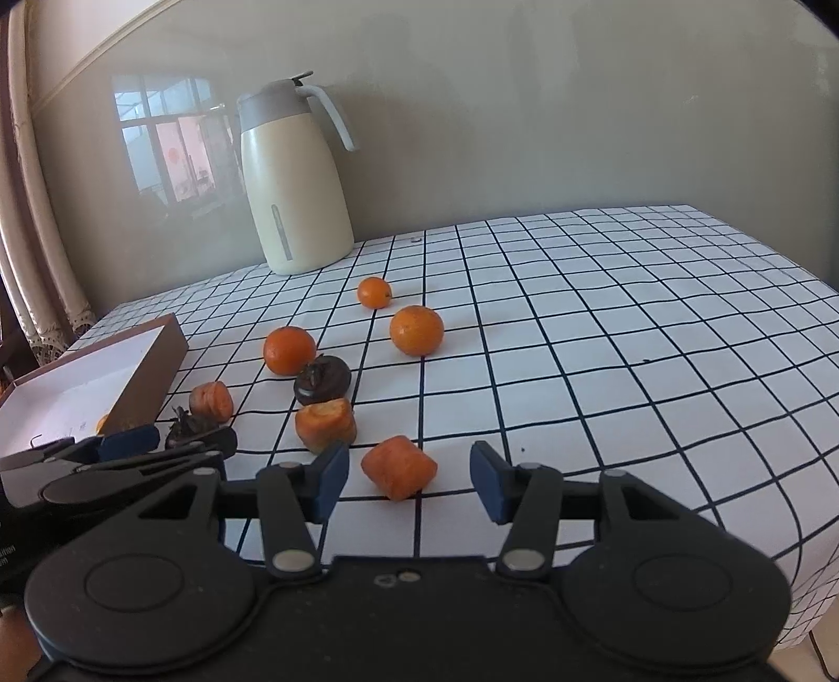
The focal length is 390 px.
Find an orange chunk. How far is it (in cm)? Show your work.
Position in the image: (399, 467)
Edge pixels: (376, 445), (421, 490)
Size in the image = √((421 − 376)² + (490 − 445)²) = 64 px
Actual size ≈ 3.1 cm
Depth = focal length × actual size / size in the image = 390 × 3.1 / 64 = 18.9 cm
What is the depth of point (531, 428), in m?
0.209
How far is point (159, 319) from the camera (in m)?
0.365
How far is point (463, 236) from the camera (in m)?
0.515
